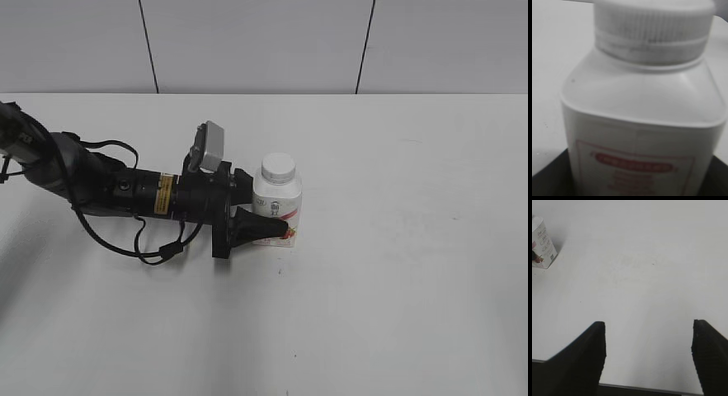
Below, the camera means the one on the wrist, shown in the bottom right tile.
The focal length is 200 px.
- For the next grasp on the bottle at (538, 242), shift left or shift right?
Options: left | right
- left
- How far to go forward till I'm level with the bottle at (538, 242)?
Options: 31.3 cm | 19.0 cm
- 31.3 cm
